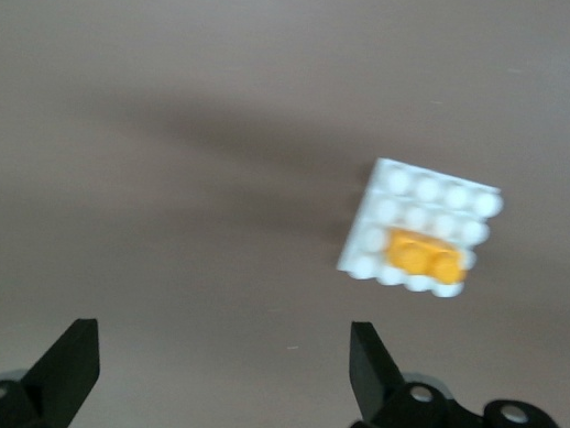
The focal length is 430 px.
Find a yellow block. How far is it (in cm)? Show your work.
Pixel: (421, 254)
Endpoints: (422, 275), (432, 237)
Apparent size = sqrt((432 - 422)^2 + (275 - 237)^2) = 39 px
True size: about 3.9 cm
Distance from the camera = focal length * true size / apparent size = 430 * 3.9 / 39 = 43.0 cm
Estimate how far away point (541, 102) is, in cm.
40.7
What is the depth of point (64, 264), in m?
0.437
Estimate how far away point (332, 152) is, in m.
0.412
